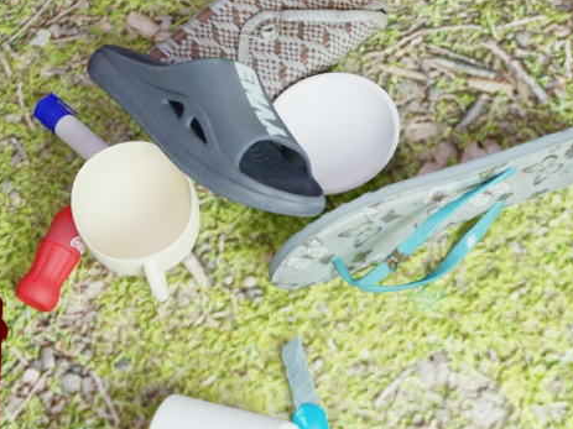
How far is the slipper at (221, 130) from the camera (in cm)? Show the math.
Opposite edges: (128, 49), (296, 215)
True span across the view ≈ 18.3 cm
Apparent span = sqrt((296 - 128)^2 + (215 - 49)^2) = 236 px
Focal length ≈ 1140 px
Distance = focal length * true span / apparent span = 1140 * 18.3 / 236 = 88.4 cm
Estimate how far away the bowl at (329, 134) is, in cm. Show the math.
Opposite edges: (311, 76), (370, 180)
True span across the view ≈ 9.7 cm
Apparent span = sqrt((370 - 311)^2 + (180 - 76)^2) = 120 px
Distance = focal length * true span / apparent span = 1140 * 9.7 / 120 = 92.2 cm
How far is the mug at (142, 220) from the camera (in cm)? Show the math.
Opposite edges: (78, 170), (192, 248)
True span across the view ≈ 11.0 cm
Apparent span = sqrt((192 - 78)^2 + (248 - 170)^2) = 138 px
Distance = focal length * true span / apparent span = 1140 * 11.0 / 138 = 90.9 cm
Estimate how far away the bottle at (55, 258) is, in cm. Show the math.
Opposite edges: (71, 208), (21, 301)
True span across the view ≈ 8.8 cm
Apparent span = sqrt((71 - 21)^2 + (301 - 208)^2) = 106 px
Distance = focal length * true span / apparent span = 1140 * 8.8 / 106 = 94.6 cm
